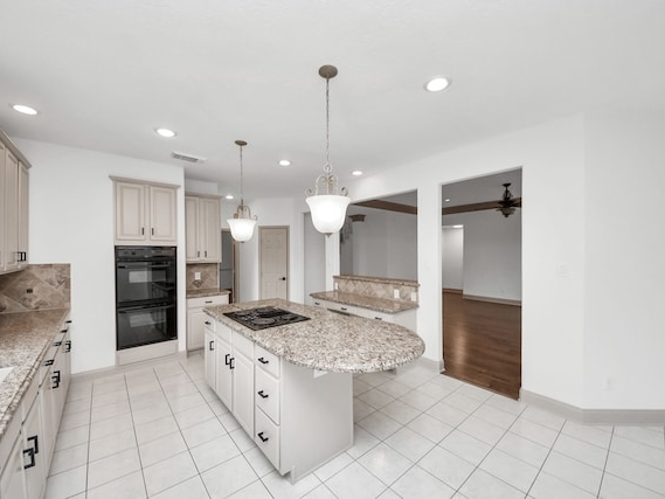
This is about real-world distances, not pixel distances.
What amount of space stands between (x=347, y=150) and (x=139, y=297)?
305 centimetres

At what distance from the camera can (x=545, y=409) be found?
8.65 feet

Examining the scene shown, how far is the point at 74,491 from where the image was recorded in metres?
1.73

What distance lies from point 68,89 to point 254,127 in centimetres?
131

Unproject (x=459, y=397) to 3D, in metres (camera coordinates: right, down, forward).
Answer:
(1.27, 1.48, 2.88)

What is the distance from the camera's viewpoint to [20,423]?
1.31m

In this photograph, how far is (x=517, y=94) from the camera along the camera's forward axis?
213cm

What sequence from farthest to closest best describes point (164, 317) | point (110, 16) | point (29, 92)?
point (164, 317) → point (29, 92) → point (110, 16)

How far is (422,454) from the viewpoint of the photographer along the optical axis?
2.08 m

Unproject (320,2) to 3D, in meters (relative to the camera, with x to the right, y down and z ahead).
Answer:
(-0.05, -1.13, 1.32)

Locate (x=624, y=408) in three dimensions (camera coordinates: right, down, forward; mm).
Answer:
(2440, 1327, 2423)

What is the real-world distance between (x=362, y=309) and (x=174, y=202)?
281 centimetres

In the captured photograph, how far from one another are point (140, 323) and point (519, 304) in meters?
7.80

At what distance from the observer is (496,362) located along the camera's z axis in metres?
3.73

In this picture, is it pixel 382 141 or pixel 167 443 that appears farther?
pixel 382 141

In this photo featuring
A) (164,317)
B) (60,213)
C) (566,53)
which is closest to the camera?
(566,53)

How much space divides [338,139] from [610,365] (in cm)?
315

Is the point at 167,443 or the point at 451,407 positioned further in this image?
the point at 451,407

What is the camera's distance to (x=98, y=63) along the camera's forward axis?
5.67 ft

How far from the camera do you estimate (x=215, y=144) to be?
308 cm

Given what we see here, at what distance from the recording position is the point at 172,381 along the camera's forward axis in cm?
319

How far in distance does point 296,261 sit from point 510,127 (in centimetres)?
423

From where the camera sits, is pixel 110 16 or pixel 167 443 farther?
pixel 167 443
